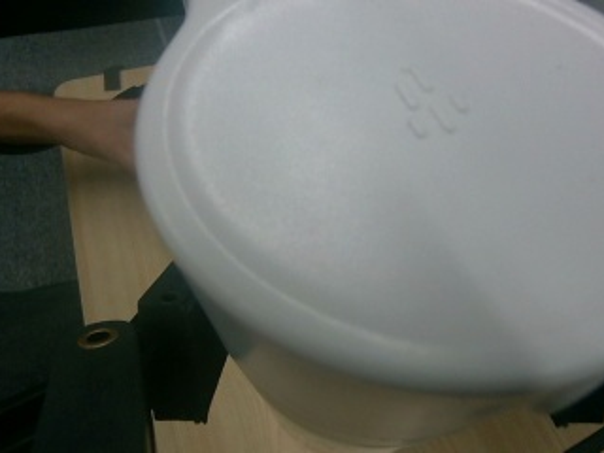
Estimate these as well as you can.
The camera's distance to the spot at pixel <134, 246> comes out to 17.0 in.
The distance from the spot at pixel <53, 176> to the spot at pixel <31, 312> is 38.8 in.
The depth of the spot at pixel <46, 299> is 17.7 in.
